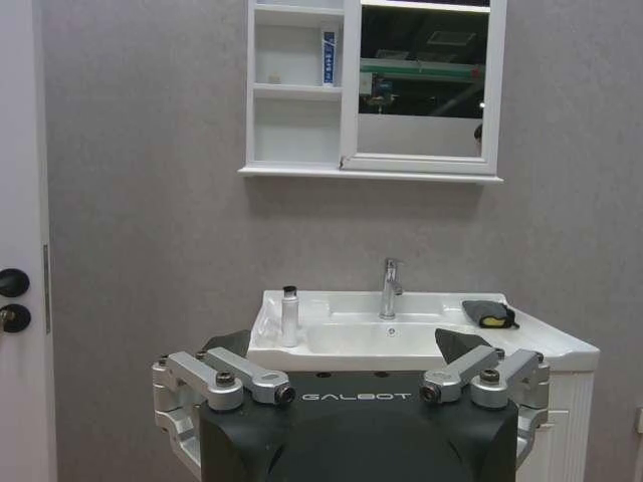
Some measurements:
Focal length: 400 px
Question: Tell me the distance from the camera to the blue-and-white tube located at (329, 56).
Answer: Roughly 1.180 m.

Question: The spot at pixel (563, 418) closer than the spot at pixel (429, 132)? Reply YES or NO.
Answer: YES

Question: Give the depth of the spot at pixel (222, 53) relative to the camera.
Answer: Around 1.209 m.

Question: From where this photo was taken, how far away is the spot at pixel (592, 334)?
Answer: I'd estimate 1.379 m.

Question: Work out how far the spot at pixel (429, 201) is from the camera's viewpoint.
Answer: About 1.296 m from the camera.

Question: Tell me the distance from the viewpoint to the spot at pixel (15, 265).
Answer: It's roughly 0.688 m from the lens.

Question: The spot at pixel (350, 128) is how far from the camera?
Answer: 1.146 m.

